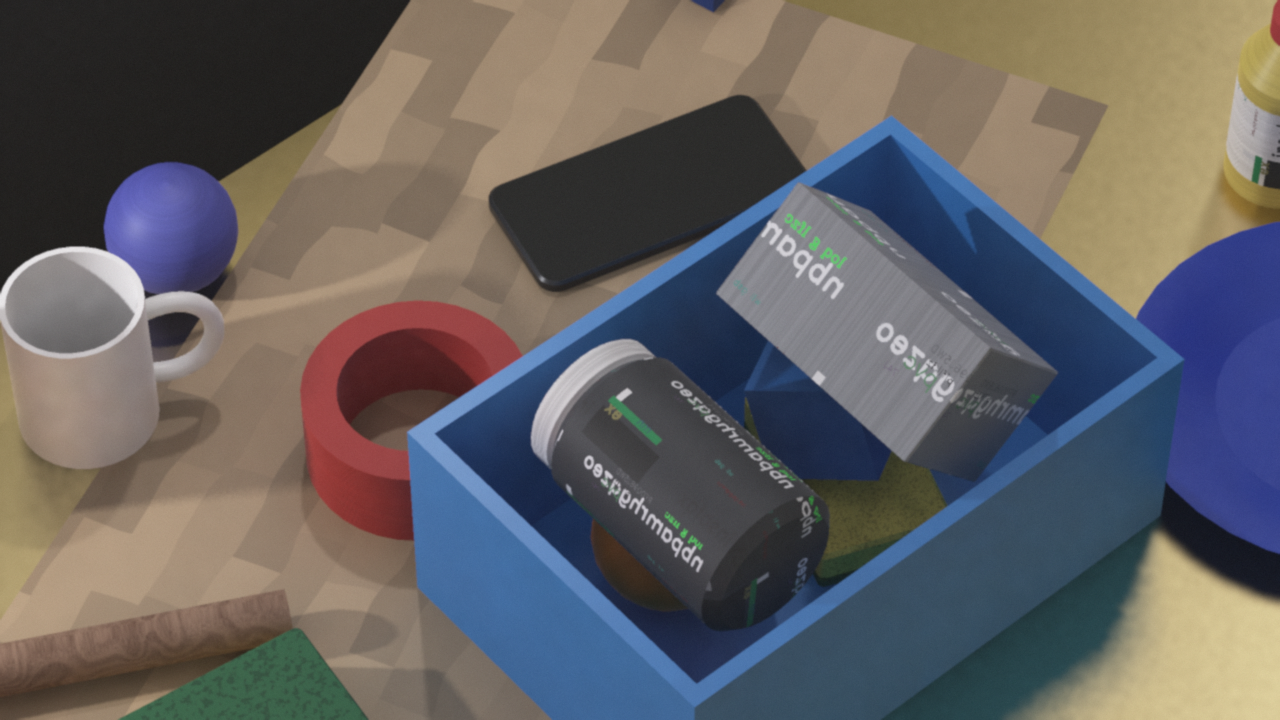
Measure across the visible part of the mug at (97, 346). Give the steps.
Actual span: about 10.6 cm
Edge pixels: (46, 459), (133, 270)
Span in pixels = sqrt((133 - 46)^2 + (459 - 270)^2) = 208 px
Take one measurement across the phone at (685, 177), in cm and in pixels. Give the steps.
Actual span: about 15.5 cm
Edge pixels: (513, 244), (783, 139)
Span in pixels = sqrt((783 - 513)^2 + (244 - 139)^2) = 290 px
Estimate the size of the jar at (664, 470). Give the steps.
Actual span: about 14.5 cm
Edge pixels: (561, 375), (797, 592)
Span in pixels = sqrt((797 - 561)^2 + (592 - 375)^2) = 321 px
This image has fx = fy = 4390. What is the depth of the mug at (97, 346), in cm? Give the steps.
Distance = focal length * actual span / span in pixels = 4390 * 10.6 / 208 = 223.7 cm
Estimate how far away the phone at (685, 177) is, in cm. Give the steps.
Distance = focal length * actual span / span in pixels = 4390 * 15.5 / 290 = 234.6 cm
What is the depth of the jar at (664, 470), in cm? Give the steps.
Distance = focal length * actual span / span in pixels = 4390 * 14.5 / 321 = 198.3 cm
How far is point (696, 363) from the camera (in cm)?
212.7
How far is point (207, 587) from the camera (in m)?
2.096
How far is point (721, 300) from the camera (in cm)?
210.6
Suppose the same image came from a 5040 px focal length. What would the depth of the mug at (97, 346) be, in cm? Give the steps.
Distance = focal length * actual span / span in pixels = 5040 * 10.6 / 208 = 256.8 cm
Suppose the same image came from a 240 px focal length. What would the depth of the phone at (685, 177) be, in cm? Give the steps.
Distance = focal length * actual span / span in pixels = 240 * 15.5 / 290 = 12.8 cm
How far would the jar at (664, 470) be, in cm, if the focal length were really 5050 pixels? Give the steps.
Distance = focal length * actual span / span in pixels = 5050 * 14.5 / 321 = 228.1 cm
